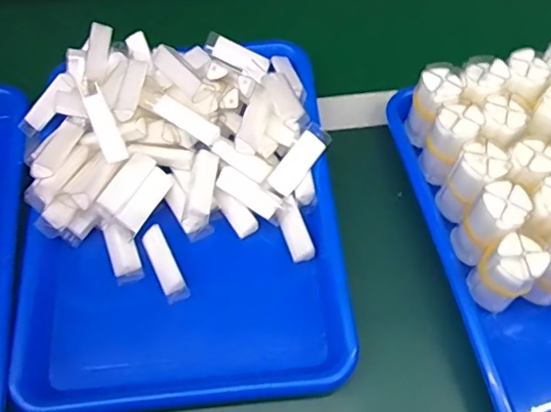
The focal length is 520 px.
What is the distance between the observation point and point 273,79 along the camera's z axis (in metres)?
0.47

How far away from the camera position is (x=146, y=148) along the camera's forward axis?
1.473 ft

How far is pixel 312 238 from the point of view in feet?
1.43

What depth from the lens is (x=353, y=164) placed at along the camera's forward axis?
1.567 ft

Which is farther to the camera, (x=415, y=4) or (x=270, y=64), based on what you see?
(x=415, y=4)

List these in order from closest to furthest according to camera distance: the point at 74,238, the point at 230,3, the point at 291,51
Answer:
the point at 74,238
the point at 291,51
the point at 230,3

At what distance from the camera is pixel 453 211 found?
17.33 inches

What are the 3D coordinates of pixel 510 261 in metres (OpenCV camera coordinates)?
(0.159, 0.038, 0.355)

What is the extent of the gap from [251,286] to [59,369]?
159 millimetres

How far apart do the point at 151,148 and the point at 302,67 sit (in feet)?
0.55

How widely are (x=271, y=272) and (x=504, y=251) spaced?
179 mm

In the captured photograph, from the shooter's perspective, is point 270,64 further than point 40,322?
Yes

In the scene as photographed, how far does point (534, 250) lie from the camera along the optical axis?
0.35m

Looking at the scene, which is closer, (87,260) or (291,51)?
(87,260)

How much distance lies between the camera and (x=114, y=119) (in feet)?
1.42

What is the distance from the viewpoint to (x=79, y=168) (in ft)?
1.42

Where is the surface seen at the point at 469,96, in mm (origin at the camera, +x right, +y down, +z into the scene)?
(155, -88, 422)

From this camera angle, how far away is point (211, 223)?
44.5cm

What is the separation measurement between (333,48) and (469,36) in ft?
0.57

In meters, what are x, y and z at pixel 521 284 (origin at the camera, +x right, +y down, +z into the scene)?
(0.167, 0.053, 0.356)

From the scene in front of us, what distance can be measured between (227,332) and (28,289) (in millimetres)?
158

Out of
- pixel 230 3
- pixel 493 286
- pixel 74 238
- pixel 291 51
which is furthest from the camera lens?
pixel 230 3

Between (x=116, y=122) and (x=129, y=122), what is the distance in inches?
0.42
